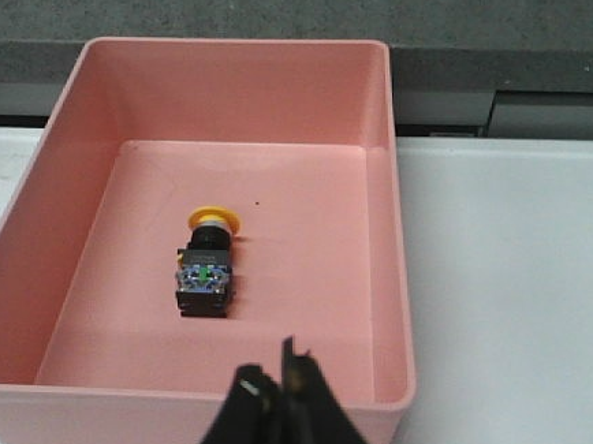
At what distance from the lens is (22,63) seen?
1.824 feet

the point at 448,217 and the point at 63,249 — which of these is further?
the point at 448,217

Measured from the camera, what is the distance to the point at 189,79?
0.55 m

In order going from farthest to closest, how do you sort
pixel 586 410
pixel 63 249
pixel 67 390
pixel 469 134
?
1. pixel 469 134
2. pixel 63 249
3. pixel 586 410
4. pixel 67 390

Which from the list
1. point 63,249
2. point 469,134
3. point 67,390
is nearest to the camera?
point 67,390

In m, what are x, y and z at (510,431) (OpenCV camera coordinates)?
(0.128, 0.126, 0.412)

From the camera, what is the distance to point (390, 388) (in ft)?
1.18

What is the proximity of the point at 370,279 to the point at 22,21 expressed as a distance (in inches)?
14.20

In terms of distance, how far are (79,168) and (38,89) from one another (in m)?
0.13

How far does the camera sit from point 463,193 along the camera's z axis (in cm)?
55.2

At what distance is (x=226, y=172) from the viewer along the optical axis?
0.56 metres

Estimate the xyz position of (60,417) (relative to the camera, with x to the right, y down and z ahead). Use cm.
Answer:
(-12.0, 9.9, 33.7)

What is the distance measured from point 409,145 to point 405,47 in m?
0.09

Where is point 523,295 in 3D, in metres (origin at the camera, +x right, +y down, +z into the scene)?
(0.160, 0.052, 0.483)

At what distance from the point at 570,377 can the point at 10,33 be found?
0.49 m

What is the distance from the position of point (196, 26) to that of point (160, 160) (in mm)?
115

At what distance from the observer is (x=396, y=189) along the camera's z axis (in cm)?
41.0

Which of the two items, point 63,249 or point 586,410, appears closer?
point 586,410

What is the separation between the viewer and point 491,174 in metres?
0.57

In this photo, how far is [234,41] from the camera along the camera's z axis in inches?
20.52

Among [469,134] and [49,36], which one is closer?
[49,36]

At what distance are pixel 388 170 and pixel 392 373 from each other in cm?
13.4

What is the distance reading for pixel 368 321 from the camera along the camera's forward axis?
1.513ft
